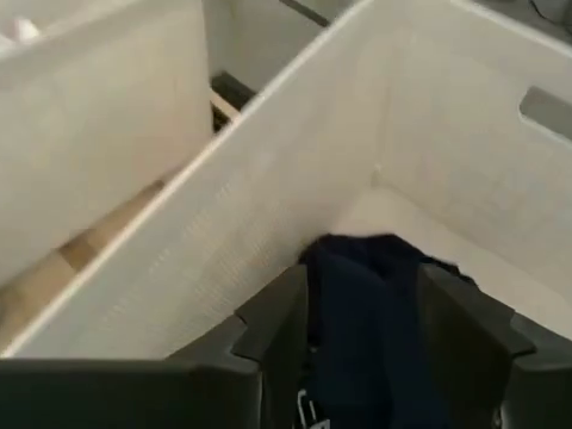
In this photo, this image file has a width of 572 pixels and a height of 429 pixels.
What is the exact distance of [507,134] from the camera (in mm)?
254

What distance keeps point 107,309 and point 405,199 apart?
0.306 metres

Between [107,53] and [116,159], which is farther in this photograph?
[116,159]

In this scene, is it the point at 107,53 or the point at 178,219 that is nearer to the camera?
the point at 178,219

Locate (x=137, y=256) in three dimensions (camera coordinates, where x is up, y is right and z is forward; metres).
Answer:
(-0.020, -0.068, 0.187)

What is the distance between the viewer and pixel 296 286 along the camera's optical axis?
0.088 metres

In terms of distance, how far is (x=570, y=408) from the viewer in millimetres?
43

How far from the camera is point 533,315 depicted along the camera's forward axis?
334mm

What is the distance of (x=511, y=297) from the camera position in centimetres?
34.4

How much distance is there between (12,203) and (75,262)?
104 mm

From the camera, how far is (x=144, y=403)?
36 mm

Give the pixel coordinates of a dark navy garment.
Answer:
[365,315]

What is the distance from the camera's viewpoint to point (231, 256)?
0.260 metres

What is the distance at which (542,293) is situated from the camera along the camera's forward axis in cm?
34.0

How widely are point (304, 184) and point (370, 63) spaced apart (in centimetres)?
9.7

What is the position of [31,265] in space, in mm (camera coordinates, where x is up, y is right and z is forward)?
(-51, -252, 408)

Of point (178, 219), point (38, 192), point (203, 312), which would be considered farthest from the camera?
point (38, 192)

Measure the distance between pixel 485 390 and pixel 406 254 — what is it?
314mm
